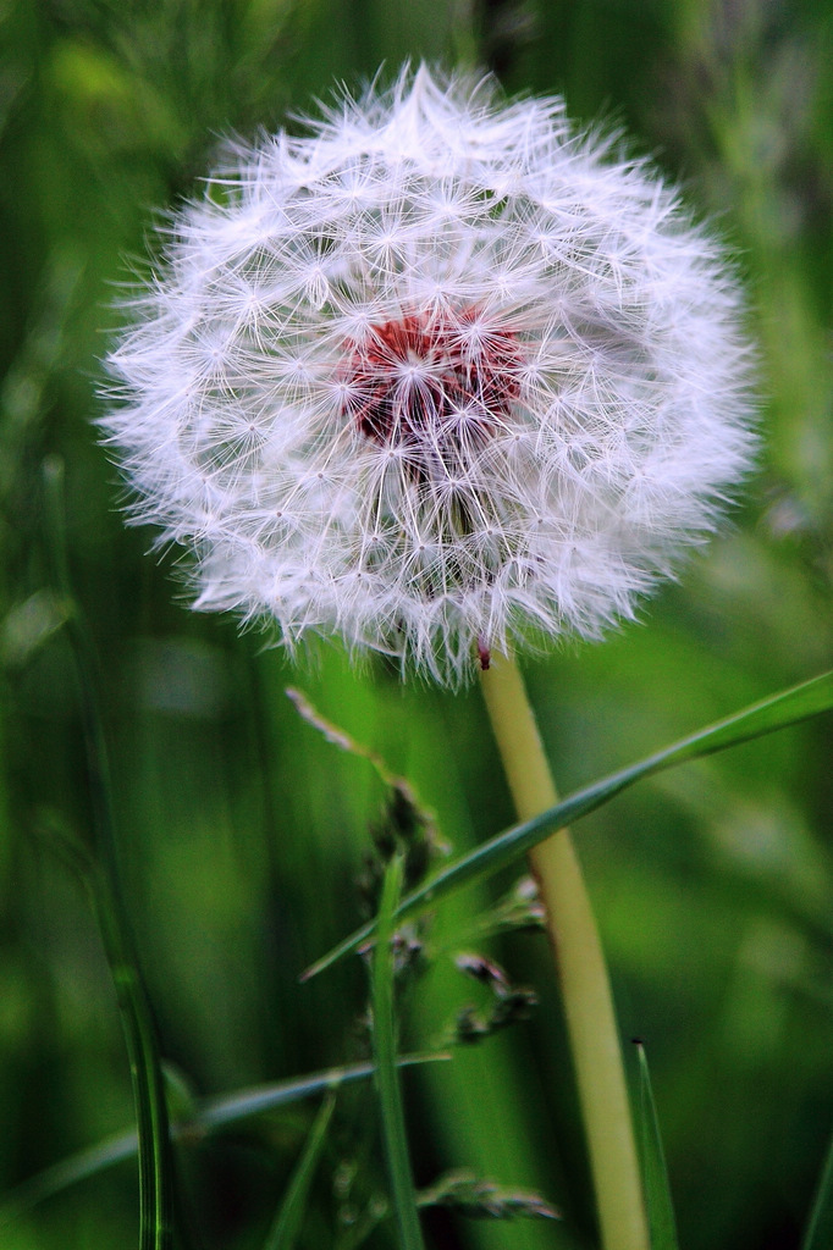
[INFO] the red center of dandelion at 432,379_width: 1.2cm
[INFO] the dandelion seed at 436,377 width (real): 4.5cm
